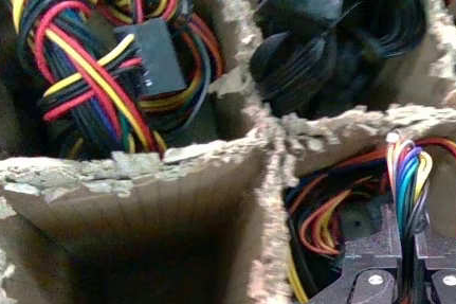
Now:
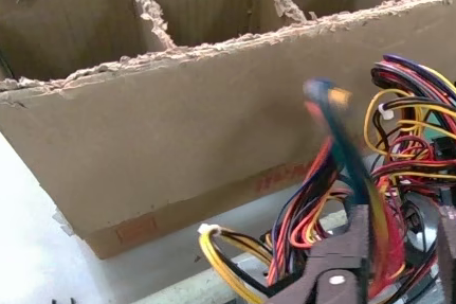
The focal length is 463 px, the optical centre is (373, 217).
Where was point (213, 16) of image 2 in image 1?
[171, 215]
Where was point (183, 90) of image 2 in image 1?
out of view
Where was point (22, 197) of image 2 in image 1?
out of view
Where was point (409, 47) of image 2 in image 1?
out of view
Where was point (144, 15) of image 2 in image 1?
out of view
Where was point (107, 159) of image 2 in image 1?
out of view
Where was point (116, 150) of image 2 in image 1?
out of view
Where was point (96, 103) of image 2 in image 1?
out of view
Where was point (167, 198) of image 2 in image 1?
out of view
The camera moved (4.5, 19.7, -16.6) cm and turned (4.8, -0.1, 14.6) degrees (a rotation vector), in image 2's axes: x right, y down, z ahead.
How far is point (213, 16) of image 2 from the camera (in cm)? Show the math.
In image 1: (171, 215)
Lens distortion: small
Corrected for the turn = (171, 215) rotated by (-4.8, 0.1, -14.6) degrees = (181, 305)
Disparity in y = 305 - 16 = 289 px
Pixels from centre = 305 - 217 = 88 px
Depth = (focal length · move down - pixels from centre · move ahead) / disparity = (463 · 19.7 - 88 · (-16.6)) / 289 = (9121.1 - (-1460.8)) / 289 = 10581.9 / 289 = 36.6 cm
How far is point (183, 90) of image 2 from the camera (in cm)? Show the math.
In image 1: out of view, so can't triangulate
Estimated depth ≈ 27.7 cm
